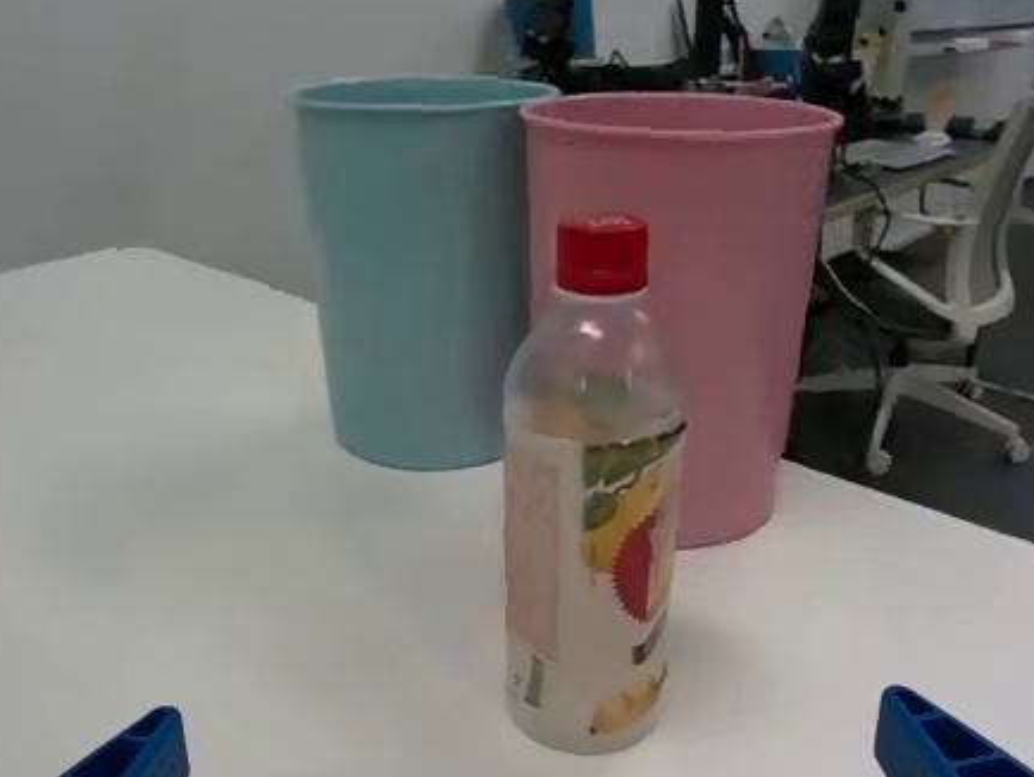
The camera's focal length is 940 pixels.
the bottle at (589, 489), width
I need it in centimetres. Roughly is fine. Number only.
6
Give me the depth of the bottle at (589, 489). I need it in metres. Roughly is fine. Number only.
0.33
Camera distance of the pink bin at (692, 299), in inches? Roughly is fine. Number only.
18
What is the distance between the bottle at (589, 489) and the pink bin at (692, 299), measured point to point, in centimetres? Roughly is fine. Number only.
16
